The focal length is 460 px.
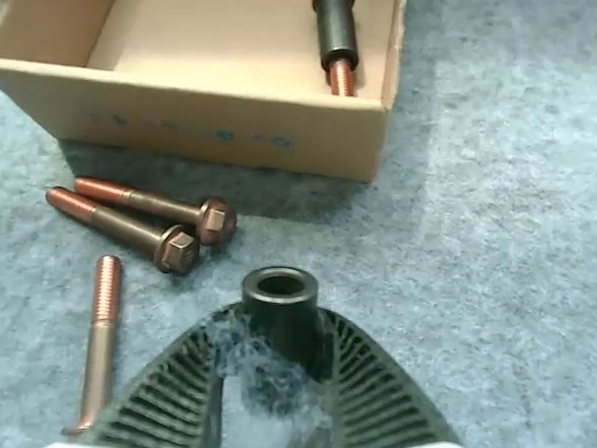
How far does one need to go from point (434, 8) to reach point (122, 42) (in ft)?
0.524

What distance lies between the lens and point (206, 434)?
0.277 feet

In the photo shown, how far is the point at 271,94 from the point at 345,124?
1.08 inches

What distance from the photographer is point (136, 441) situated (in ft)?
0.259

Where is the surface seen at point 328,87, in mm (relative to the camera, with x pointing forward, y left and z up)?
(217, -14, 64)

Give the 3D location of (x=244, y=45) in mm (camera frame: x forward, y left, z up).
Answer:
(232, 27, 89)

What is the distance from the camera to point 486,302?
17.6 cm

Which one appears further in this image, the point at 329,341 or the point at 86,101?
the point at 86,101

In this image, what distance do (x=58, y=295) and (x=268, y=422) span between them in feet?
0.415

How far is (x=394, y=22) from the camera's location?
0.195 meters

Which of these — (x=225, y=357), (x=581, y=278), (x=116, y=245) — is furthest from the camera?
(x=116, y=245)

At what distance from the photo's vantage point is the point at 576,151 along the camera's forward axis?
19.7 cm

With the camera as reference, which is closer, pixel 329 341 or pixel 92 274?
pixel 329 341

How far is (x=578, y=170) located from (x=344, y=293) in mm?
113

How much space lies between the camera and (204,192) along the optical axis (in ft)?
0.669

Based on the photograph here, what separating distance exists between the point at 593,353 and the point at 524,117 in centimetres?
10.3

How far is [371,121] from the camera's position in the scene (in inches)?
6.19

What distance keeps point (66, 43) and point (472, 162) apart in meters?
0.195

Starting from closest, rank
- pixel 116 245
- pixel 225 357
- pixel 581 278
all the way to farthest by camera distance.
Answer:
pixel 225 357, pixel 581 278, pixel 116 245

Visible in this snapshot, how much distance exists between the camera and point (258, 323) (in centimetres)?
10.5

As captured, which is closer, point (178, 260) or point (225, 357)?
point (225, 357)

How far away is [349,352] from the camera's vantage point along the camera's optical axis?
106mm

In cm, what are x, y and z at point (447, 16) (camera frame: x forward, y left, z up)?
(23.1, -7.4, 10.4)
